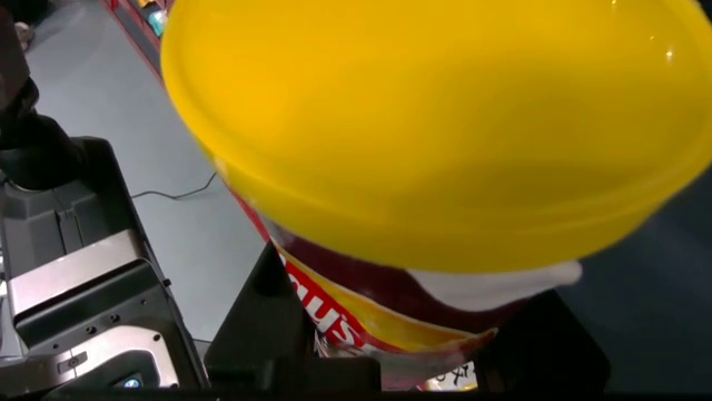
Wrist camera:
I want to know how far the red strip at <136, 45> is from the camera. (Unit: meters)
~1.858 meters

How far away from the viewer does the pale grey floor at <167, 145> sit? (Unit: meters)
~1.561 meters

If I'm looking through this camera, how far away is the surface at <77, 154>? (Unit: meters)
~0.497 meters

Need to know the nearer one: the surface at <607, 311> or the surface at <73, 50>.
The surface at <607, 311>

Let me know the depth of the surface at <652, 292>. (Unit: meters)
~0.227 meters

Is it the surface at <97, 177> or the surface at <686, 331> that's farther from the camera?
The surface at <97, 177>

